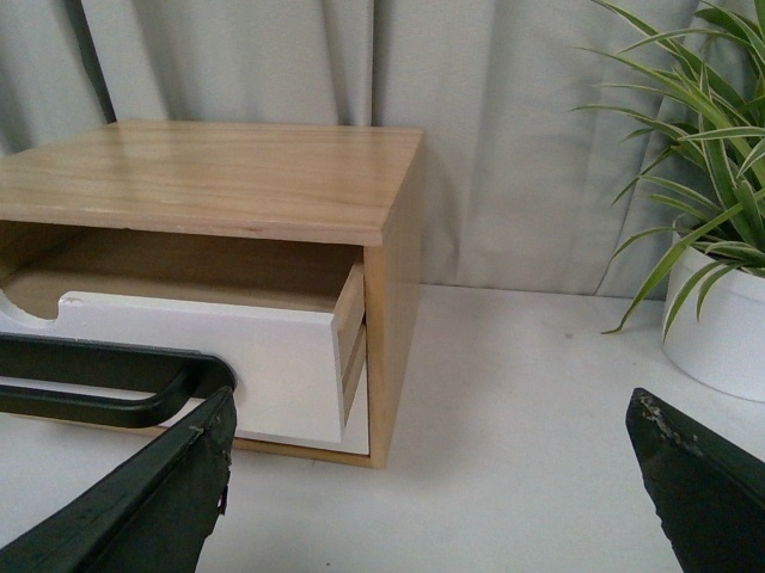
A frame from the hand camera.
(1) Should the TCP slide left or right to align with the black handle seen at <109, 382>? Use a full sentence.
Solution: To reach the black handle seen at <109, 382>, the hand has to go left.
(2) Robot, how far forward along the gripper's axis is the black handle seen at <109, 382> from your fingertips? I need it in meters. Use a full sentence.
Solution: Moving straight along its axis, the tool tip reaches the level of the black handle seen at <109, 382> after 0.114 meters.
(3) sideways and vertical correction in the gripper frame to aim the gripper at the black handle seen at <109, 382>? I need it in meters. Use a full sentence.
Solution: In the gripper's frame, pointing the fingers straight at the black handle seen at <109, 382> calls for a shift of 0.152 meters to the left and 0.096 meters down.
